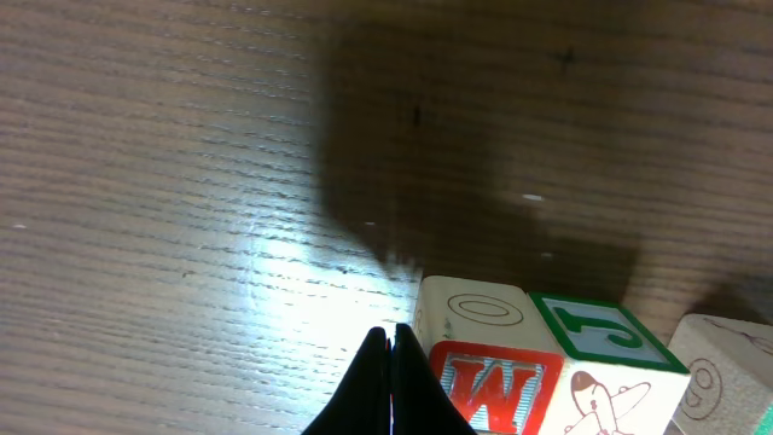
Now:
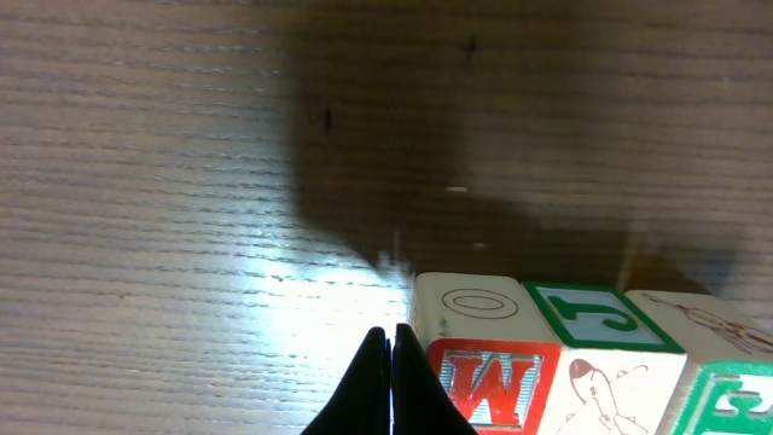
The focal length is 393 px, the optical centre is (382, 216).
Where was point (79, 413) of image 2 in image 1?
[123, 387]
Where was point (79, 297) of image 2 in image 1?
[141, 271]
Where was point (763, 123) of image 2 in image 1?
out of view
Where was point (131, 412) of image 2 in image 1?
[175, 391]
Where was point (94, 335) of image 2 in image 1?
[151, 310]
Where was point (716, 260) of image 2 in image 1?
out of view
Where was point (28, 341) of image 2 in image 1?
[86, 310]
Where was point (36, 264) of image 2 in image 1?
[106, 234]
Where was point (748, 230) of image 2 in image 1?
out of view
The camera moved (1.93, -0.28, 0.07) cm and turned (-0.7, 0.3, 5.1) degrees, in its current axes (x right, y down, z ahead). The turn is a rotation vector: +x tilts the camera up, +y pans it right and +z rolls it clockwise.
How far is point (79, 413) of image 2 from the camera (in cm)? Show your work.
In image 1: (123, 387)
Lens distortion: small
With the camera's turn undone = (123, 387) rotated by (0.7, -0.3, -5.1) degrees = (138, 404)
Parallax in x = 138 − 79 = 59 px
Pixels from centre = 138 − 382 = -244 px
Depth = (focal length × move right − pixels from centre × move ahead) / parallax = (393 × 1.93 − (-244) × 0.07) / 59 = (758.49 − (-17.08)) / 59 = 775.57 / 59 = 13.1 cm
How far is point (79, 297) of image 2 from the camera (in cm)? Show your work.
In image 1: (141, 271)
Lens distortion: small
With the camera's turn undone = (141, 271) rotated by (0.7, -0.3, -5.1) degrees = (144, 288)
Parallax in x = 144 − 79 = 65 px
Pixels from centre = 144 − 382 = -238 px
Depth = (focal length × move right − pixels from centre × move ahead) / parallax = (393 × 1.93 − (-238) × 0.07) / 65 = (758.49 − (-16.66)) / 65 = 775.15 / 65 = 11.9 cm
